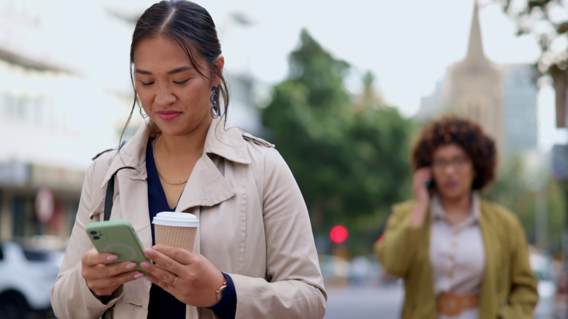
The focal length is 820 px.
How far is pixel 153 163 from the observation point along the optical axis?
271cm

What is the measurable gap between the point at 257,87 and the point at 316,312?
44.5 meters

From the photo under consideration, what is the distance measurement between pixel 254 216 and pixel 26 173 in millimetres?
26092

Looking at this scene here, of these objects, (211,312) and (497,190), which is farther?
(497,190)

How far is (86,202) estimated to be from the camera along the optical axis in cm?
264

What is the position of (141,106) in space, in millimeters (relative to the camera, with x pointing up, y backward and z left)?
(167, -2593, 451)

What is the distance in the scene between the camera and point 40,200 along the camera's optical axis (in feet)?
87.3

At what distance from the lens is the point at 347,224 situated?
149 feet

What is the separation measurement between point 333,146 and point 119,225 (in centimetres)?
3812

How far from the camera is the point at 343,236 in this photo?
4612 cm

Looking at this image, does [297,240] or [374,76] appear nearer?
[297,240]

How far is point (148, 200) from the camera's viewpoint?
2.59 meters

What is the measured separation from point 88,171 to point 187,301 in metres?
0.66

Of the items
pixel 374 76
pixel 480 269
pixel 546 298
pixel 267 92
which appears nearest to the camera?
pixel 480 269

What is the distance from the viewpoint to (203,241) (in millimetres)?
2414

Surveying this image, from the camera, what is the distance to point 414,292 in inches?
184

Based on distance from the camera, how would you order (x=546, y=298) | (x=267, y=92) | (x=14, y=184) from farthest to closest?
(x=267, y=92)
(x=14, y=184)
(x=546, y=298)

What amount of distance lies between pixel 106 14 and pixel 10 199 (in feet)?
27.0

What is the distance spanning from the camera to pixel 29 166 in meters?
27.3

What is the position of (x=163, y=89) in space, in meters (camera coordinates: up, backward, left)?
(0.21, -2.45, 0.36)

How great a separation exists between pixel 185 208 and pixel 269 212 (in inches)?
10.3

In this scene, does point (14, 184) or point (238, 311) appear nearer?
point (238, 311)

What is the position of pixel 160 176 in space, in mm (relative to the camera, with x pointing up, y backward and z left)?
(-55, -2671, 402)
